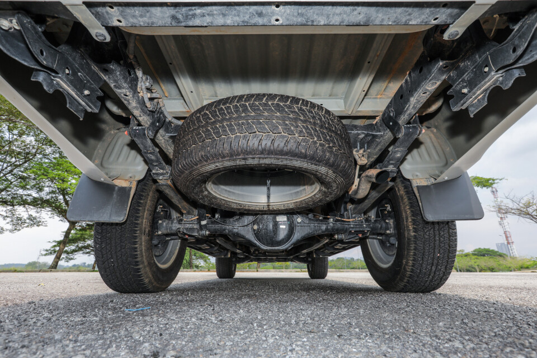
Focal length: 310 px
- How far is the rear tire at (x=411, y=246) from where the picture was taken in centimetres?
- About 181 centimeters.
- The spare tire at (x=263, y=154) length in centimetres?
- About 73 centimeters.
